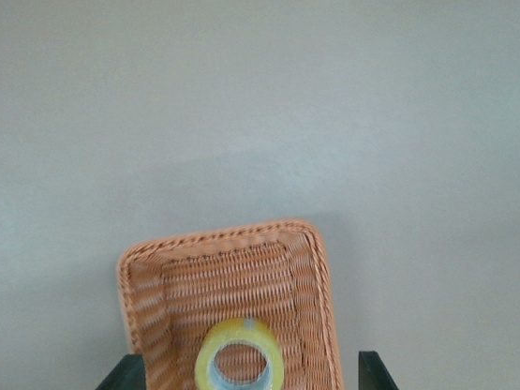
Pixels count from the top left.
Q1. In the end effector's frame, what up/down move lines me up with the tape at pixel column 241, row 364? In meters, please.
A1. Move the gripper 0.160 meters down.

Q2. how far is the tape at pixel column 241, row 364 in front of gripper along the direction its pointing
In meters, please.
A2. Around 0.302 meters to go.

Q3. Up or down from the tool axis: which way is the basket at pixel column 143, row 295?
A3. Shift down.

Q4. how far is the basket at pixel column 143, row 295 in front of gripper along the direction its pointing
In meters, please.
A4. Around 0.271 meters to go.

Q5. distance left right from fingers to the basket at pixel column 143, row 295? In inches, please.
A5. 5.8 inches to the left, approximately.

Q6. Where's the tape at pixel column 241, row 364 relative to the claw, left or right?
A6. Going by the photo, left.

